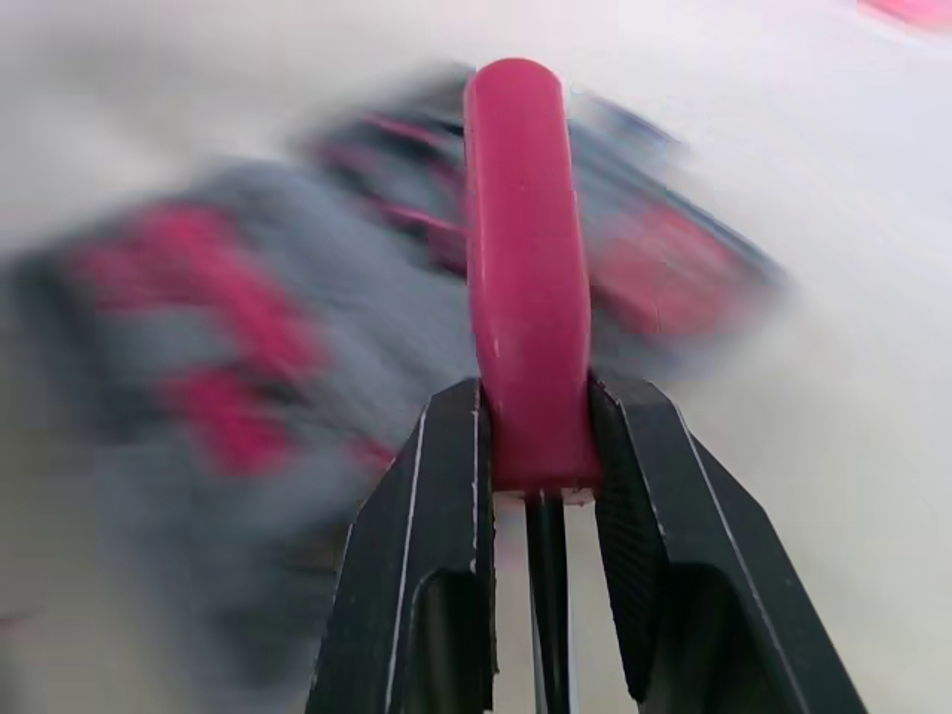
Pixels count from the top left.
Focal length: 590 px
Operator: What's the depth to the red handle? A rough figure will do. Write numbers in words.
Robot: Four inches
